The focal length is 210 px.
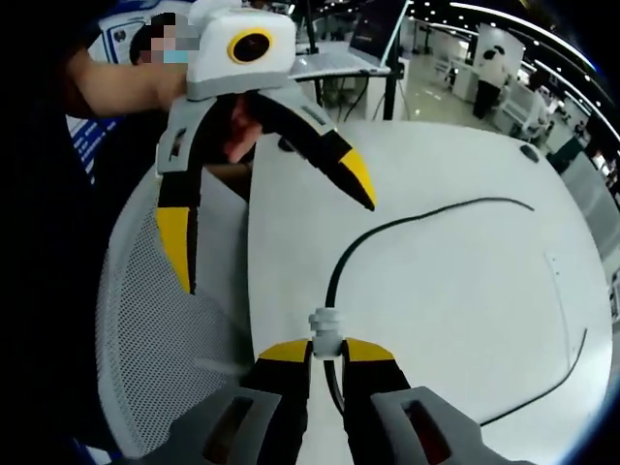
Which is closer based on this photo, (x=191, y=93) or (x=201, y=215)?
(x=191, y=93)

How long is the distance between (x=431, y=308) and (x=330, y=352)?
0.600ft

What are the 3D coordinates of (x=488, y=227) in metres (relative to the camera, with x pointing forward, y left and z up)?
(0.277, -0.307, 0.025)

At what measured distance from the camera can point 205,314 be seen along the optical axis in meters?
0.22

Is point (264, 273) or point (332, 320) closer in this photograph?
point (332, 320)

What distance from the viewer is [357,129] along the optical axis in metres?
0.43

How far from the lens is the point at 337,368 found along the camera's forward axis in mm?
200

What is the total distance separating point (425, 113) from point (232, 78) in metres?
2.83

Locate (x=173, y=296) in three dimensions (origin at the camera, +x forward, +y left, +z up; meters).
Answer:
(0.192, 0.172, -0.067)

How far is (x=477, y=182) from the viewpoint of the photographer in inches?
13.11

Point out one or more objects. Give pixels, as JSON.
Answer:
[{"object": "cable gland", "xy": [326, 332]}]

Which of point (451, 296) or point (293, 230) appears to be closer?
point (451, 296)

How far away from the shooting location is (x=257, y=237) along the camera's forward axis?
0.972 ft

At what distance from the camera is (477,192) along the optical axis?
0.32m

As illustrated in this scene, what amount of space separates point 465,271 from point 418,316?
0.347 ft

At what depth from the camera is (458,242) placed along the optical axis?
26.8cm

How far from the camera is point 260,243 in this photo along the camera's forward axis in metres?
0.29

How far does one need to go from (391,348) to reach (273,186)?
0.31 m
